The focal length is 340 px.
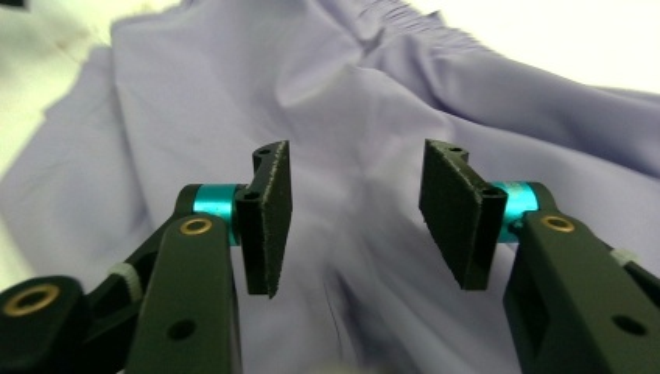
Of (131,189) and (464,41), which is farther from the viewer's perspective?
(464,41)

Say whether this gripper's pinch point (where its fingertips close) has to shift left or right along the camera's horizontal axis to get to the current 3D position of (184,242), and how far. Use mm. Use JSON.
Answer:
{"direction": "left", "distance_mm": 38}

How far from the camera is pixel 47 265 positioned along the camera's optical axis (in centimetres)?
14.0

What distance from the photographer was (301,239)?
0.473 feet

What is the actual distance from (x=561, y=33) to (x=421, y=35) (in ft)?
0.329

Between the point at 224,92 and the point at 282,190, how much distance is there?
4.88 inches

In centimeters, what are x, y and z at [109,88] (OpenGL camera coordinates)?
(-13.8, 6.2, -21.2)

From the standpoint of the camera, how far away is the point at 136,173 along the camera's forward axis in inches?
6.46

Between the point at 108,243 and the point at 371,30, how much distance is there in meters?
0.208

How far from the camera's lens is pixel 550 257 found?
0.206 feet

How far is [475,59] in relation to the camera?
196 mm

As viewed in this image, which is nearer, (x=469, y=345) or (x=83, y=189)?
(x=469, y=345)

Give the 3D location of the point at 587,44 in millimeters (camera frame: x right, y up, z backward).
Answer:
(175, 96, -228)

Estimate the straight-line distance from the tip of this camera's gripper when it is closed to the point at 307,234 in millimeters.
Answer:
39

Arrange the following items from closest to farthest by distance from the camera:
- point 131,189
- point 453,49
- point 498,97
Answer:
point 131,189
point 498,97
point 453,49

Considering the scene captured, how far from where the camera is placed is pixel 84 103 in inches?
8.05

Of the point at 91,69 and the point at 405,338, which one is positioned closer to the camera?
the point at 405,338

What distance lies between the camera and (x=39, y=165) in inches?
7.00

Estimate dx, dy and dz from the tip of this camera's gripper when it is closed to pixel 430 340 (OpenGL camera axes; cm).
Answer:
(2.9, -5.1, -1.5)

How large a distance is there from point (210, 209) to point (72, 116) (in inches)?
6.94

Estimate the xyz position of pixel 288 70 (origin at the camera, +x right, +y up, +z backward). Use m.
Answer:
(-0.026, 0.073, -0.214)

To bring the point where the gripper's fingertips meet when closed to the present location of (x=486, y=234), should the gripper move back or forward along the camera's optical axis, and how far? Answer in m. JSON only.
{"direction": "back", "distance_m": 0.033}

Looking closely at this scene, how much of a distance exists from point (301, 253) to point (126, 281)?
80 mm

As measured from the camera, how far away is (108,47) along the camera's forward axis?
0.235m

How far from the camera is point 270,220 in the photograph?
8.1 centimetres

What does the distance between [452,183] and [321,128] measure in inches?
4.02

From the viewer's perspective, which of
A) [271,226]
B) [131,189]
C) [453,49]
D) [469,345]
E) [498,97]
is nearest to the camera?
[271,226]
